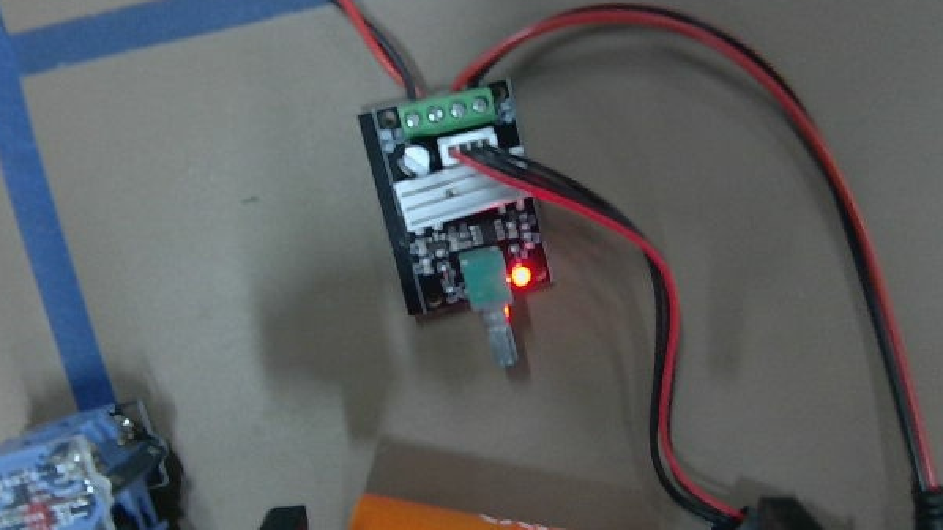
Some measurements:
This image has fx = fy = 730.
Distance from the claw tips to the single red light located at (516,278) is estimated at 5 centimeters.
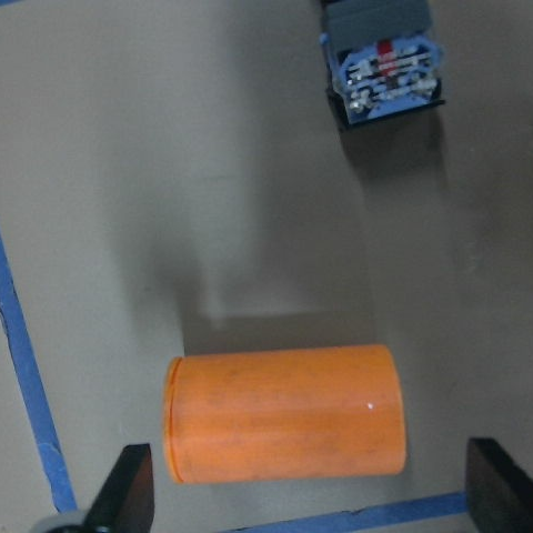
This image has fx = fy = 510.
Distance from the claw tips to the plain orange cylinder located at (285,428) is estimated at 1 centimeter.
